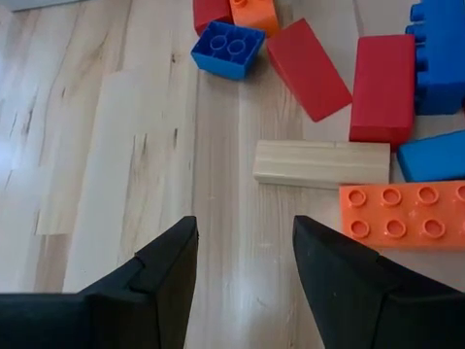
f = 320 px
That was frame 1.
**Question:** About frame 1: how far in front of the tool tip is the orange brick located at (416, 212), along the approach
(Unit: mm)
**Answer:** approx. 40 millimetres

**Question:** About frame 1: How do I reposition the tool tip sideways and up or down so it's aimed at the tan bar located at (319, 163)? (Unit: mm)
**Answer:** right by 50 millimetres, up by 1 millimetre

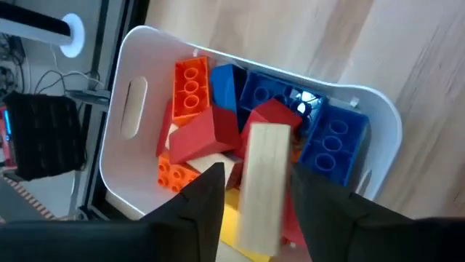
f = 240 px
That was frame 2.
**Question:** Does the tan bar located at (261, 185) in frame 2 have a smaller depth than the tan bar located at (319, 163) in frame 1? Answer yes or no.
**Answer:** yes

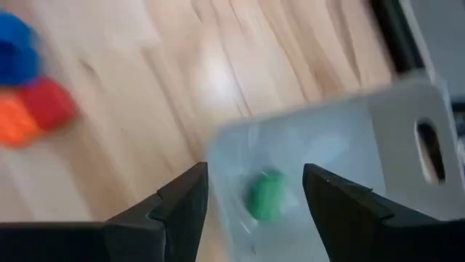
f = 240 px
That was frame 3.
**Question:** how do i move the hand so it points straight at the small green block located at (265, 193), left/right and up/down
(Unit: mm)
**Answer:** right by 18 millimetres, down by 79 millimetres

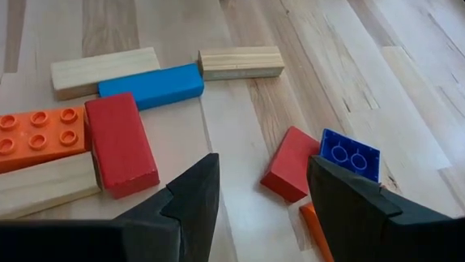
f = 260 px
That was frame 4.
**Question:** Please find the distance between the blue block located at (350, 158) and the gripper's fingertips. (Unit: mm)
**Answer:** approx. 117 millimetres

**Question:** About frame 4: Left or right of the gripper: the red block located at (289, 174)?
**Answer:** right

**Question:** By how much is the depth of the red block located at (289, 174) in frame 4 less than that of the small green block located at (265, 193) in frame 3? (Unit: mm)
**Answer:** 48 millimetres

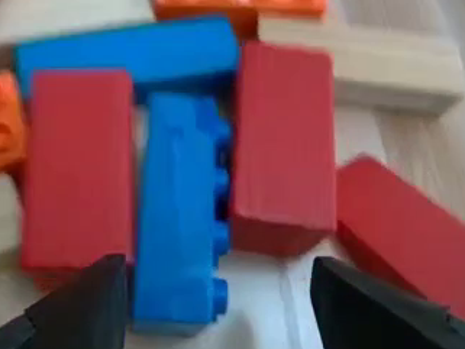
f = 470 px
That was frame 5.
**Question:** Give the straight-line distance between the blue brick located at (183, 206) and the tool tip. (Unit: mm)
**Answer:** approx. 23 millimetres

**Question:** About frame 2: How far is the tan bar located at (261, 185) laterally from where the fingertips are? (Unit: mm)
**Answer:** right by 5 millimetres

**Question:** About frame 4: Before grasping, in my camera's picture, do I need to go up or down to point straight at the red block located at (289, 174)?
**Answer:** down

